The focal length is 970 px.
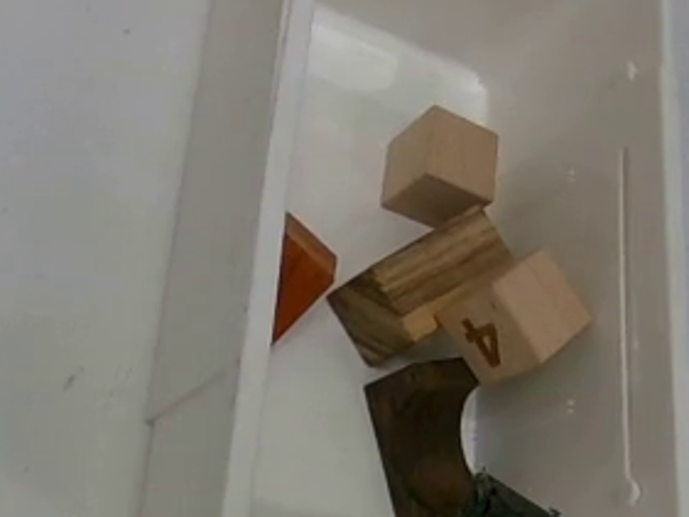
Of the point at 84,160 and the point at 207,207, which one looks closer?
the point at 207,207

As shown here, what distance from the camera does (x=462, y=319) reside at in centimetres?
32.0

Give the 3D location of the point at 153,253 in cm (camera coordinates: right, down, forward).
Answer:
(-6.5, -0.2, 32.5)

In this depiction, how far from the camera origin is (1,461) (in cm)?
27.3

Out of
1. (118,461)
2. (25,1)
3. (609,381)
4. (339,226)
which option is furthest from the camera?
(339,226)

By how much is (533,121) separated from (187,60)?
137 millimetres

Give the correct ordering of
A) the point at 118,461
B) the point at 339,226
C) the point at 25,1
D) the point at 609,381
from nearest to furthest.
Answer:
the point at 118,461
the point at 609,381
the point at 25,1
the point at 339,226

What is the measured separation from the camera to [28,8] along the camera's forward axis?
335 mm

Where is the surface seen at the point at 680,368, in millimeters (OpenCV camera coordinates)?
(97, 33, 294)

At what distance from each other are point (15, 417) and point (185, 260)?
7.2 centimetres

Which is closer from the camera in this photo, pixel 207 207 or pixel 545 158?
pixel 207 207

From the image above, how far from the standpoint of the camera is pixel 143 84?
0.348 metres

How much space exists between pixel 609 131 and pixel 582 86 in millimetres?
31

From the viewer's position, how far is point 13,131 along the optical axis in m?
0.315

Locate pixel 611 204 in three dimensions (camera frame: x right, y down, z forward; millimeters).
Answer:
(87, -17, 337)

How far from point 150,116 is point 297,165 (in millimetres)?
59

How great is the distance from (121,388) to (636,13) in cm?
22.0

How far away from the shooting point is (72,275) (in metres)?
0.307

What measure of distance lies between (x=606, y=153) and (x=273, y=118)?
0.471 ft

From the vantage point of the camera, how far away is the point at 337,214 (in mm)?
370

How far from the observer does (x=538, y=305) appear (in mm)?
312

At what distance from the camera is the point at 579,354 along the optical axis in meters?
0.327

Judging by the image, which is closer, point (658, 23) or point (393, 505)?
point (393, 505)
